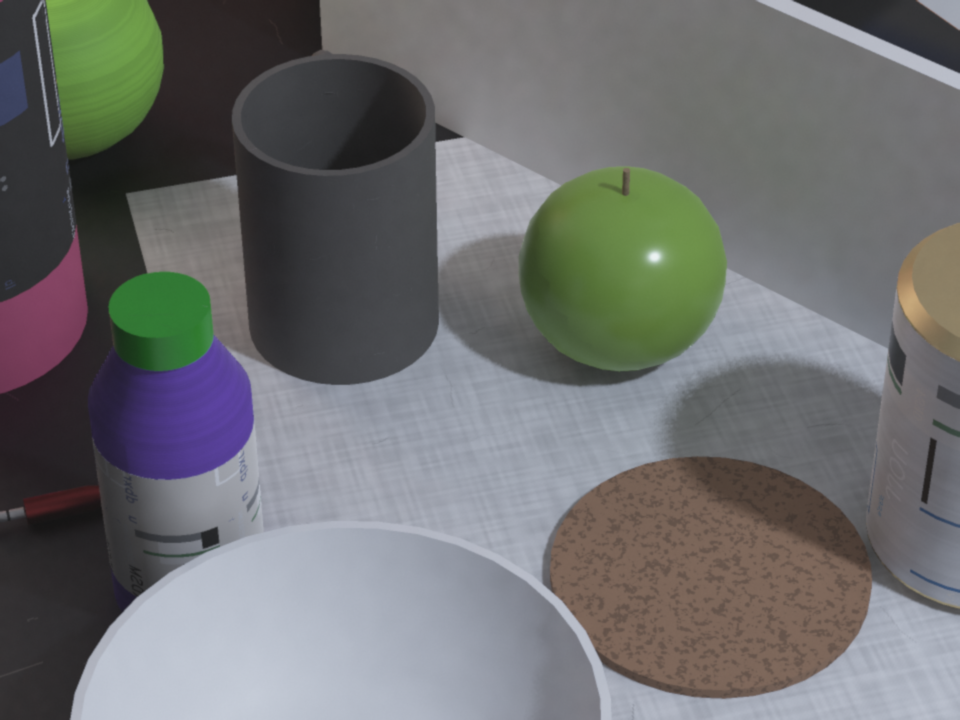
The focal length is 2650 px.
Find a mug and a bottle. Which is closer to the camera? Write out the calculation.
Mug: at (338, 229), depth ≈ 88.5 cm
Bottle: at (170, 434), depth ≈ 78.6 cm
Comparison: 78.6 < 88.5
Answer: bottle
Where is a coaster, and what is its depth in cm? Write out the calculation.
Location: (712, 576)
Opposite edges: (550, 569), (871, 585)
Apparent size = √((871 - 550)² + (585 - 569)²) = 321 px
Physical size ≈ 10.4 cm
Distance = focal length · physical size / apparent size = 2650 · 10.4 / 321 = 85.9 cm
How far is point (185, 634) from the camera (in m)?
0.802
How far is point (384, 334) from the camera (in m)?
0.921
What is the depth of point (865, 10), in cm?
108.2
